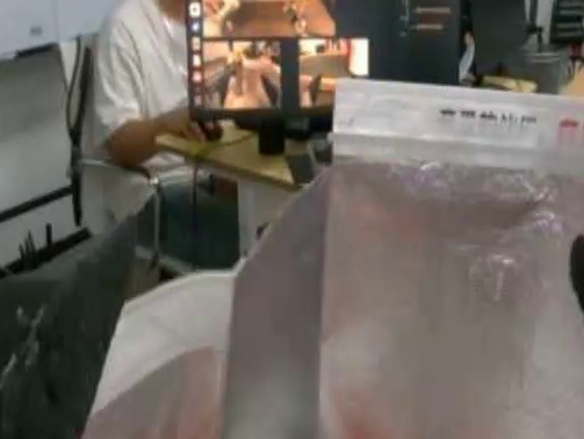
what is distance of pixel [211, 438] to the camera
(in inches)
Somewhere near 11.5 inches.

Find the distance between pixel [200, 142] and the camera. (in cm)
Close to 157.5 centimetres.

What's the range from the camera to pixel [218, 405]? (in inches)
11.4 inches.

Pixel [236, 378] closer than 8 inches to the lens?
No.

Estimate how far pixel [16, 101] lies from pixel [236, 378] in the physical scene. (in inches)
It's about 114.5 inches.

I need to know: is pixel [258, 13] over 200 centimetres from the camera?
No.

